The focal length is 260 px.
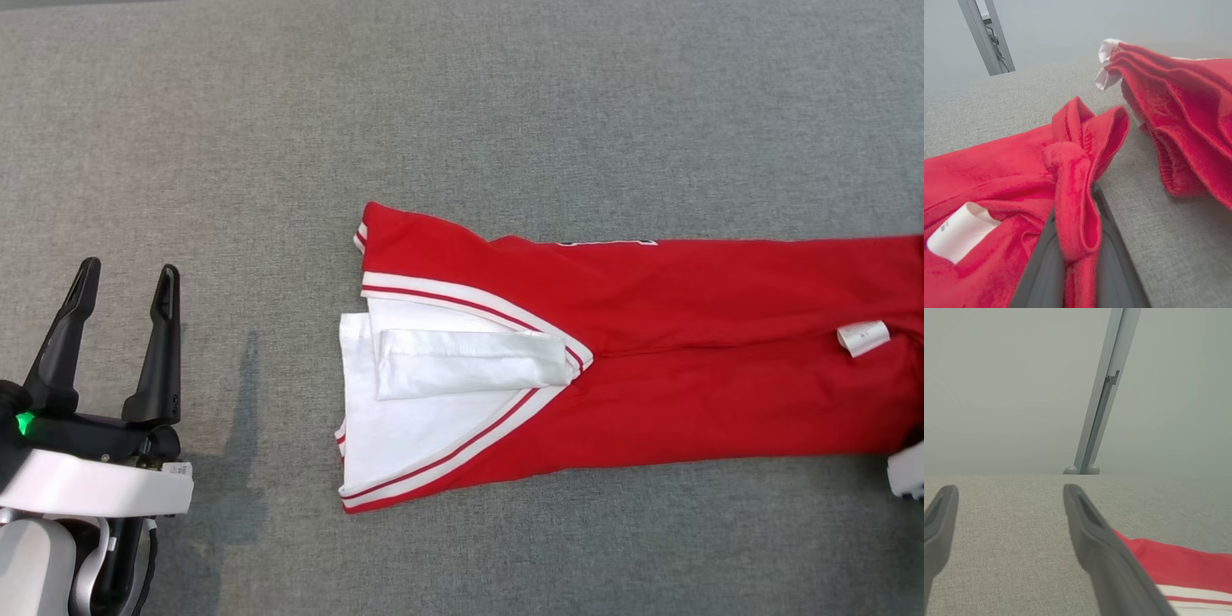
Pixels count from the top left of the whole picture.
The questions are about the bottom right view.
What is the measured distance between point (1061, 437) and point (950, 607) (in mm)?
574

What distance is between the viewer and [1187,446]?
0.922m

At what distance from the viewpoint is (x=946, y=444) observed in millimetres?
585

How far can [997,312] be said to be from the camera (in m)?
0.526

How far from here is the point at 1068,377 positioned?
0.655 metres

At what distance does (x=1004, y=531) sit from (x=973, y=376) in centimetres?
42.3

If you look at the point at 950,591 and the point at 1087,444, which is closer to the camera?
the point at 950,591

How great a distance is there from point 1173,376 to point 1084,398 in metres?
0.257

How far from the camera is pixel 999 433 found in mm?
635

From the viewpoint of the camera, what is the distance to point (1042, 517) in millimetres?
302

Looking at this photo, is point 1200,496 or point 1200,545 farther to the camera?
point 1200,496

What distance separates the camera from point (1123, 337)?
68.2 centimetres

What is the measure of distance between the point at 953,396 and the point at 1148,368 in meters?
0.501

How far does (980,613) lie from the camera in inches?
6.90

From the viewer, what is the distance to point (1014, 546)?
24.5cm

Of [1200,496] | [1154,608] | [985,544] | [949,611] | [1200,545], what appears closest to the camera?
[1154,608]

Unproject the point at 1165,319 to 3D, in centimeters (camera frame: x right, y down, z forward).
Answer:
(20.6, -34.7, 70.3)

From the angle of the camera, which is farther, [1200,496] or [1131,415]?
[1131,415]

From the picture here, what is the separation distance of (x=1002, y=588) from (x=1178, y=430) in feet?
2.584

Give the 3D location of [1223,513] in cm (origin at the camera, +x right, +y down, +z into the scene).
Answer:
(19.8, 7.2, 41.4)

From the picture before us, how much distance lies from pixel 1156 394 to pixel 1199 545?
1.802ft

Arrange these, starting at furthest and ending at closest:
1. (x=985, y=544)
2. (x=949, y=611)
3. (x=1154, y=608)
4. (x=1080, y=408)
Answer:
(x=1080, y=408), (x=985, y=544), (x=949, y=611), (x=1154, y=608)

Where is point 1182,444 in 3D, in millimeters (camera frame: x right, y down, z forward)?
(314, -56, 907)
